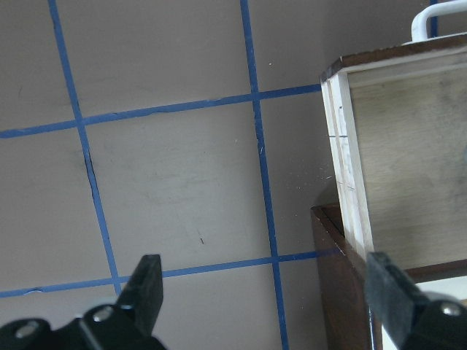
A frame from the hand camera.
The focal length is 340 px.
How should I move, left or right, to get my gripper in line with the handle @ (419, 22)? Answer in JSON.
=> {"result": "right"}
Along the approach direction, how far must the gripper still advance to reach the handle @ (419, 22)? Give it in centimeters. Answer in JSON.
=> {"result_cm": 17.6}
